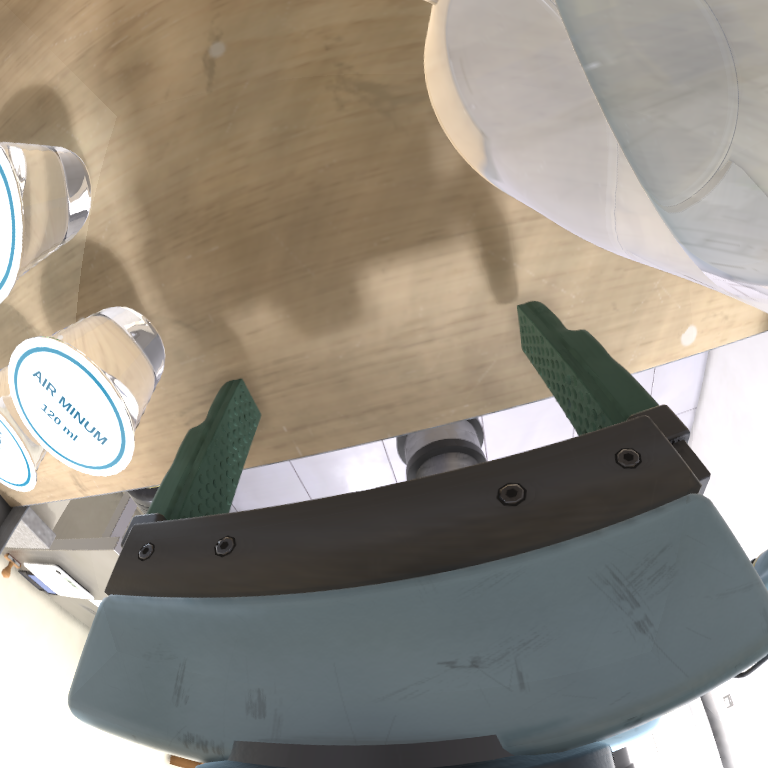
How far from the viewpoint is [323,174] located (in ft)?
0.439

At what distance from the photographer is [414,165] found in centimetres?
13.3

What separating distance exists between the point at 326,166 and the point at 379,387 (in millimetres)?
101

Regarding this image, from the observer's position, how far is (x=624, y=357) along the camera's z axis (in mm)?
180

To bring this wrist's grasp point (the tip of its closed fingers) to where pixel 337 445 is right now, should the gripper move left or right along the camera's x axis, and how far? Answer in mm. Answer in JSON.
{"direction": "left", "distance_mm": 23}

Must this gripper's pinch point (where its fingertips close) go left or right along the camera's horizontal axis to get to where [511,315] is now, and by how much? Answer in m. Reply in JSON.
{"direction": "right", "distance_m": 0.058}

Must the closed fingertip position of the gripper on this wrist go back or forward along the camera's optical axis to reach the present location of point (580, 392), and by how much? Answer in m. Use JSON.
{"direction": "back", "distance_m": 0.057}

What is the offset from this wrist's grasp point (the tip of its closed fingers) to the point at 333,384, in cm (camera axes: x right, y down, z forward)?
(-2.2, 0.9, 3.1)

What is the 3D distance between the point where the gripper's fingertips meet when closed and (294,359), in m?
0.046

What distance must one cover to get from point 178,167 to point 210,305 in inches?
2.44

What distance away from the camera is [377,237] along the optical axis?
148 millimetres

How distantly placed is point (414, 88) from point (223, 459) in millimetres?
149

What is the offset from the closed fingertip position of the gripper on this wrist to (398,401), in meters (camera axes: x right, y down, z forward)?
(0.008, 0.017, 0.038)

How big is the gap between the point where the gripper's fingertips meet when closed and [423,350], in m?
0.031

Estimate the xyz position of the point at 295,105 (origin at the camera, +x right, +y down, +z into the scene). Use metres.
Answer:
(-0.033, -0.103, 0.118)

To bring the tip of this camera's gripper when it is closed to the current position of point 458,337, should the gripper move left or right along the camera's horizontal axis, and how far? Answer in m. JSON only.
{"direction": "right", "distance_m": 0.034}

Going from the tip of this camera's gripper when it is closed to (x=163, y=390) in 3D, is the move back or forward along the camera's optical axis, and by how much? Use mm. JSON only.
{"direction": "forward", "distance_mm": 30}

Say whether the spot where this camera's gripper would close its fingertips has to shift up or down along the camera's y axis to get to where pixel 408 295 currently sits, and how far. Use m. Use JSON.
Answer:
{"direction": "up", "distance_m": 0.029}

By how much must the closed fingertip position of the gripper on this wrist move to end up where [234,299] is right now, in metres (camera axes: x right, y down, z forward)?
(-0.063, -0.028, 0.007)

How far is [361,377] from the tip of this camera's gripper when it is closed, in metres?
0.032
